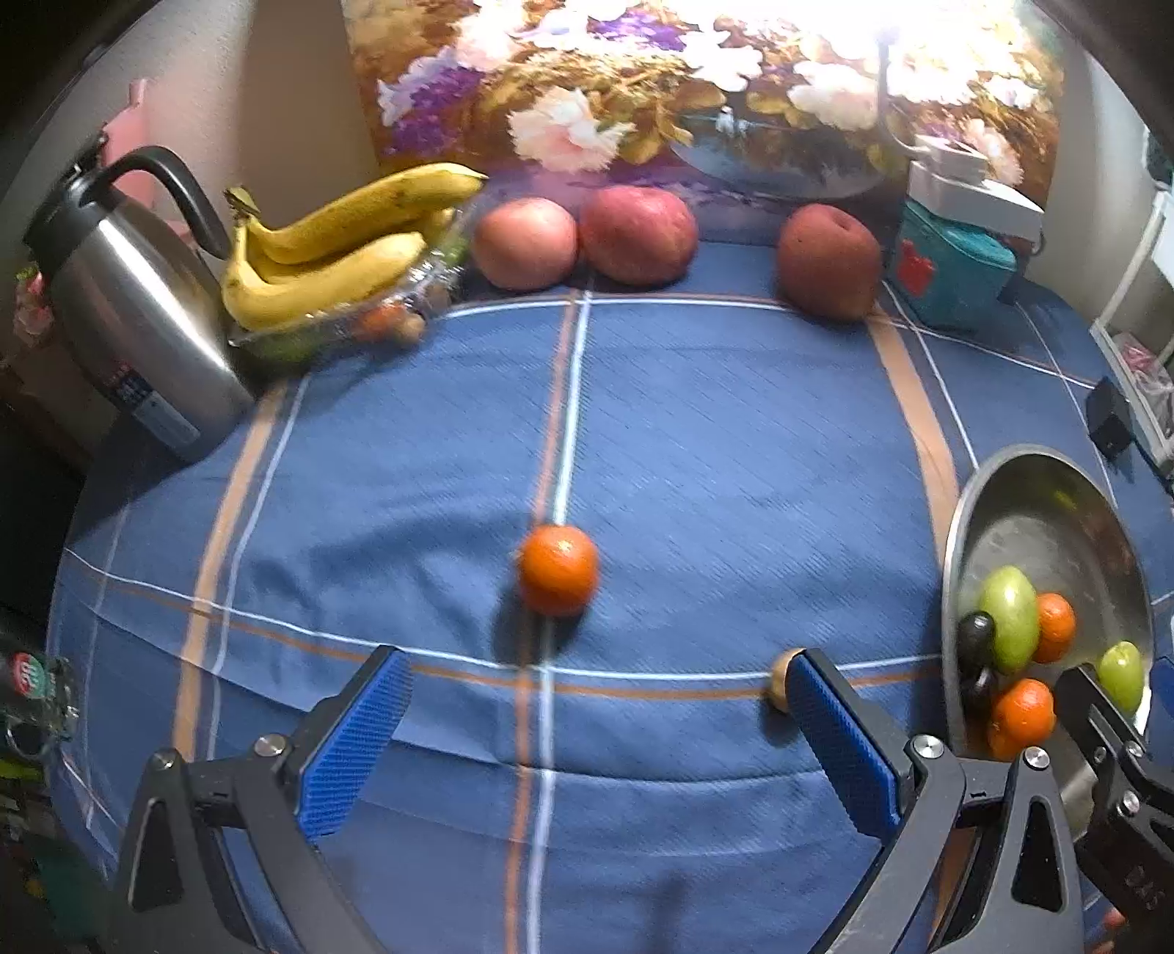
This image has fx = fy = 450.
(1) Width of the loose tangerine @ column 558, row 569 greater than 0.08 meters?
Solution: No.
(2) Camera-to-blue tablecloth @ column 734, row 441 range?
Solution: 0.22 meters.
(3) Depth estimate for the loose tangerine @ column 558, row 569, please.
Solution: 0.17 meters.
